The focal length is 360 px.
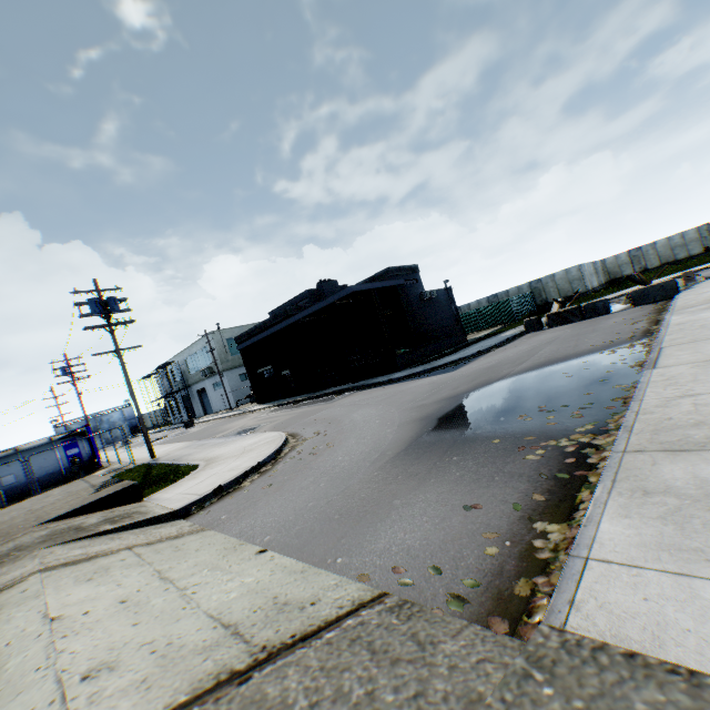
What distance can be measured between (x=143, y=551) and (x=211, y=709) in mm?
4205

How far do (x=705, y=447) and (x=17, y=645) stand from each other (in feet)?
22.3

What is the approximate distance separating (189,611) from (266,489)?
174 inches

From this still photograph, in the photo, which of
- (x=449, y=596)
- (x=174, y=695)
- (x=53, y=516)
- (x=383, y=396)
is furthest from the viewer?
(x=383, y=396)

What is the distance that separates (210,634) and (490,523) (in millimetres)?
2874

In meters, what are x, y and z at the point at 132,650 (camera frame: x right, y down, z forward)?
(-1.73, 2.30, 2.76)

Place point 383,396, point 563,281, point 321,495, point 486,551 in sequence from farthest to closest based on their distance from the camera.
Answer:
point 563,281 → point 383,396 → point 321,495 → point 486,551

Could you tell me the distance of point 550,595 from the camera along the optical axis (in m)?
2.72

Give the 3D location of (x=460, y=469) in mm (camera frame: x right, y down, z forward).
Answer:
(1636, 1773, 5480)

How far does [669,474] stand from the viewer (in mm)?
3379

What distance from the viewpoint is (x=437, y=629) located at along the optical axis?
8.71 feet

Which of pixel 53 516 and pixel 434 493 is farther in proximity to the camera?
pixel 53 516

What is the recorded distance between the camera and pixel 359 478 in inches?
257

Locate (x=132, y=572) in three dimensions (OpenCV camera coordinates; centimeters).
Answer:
(-283, 277, 452)

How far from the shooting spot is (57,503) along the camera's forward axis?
10766 millimetres

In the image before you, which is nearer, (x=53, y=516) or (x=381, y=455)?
(x=381, y=455)

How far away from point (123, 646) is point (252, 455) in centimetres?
823

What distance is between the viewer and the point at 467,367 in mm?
15875

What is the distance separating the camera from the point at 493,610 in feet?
9.03

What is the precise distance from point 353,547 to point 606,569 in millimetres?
2644

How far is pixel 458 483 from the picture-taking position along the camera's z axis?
5.06 meters

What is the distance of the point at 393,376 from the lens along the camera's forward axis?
67.2ft

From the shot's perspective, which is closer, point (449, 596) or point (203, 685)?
point (203, 685)
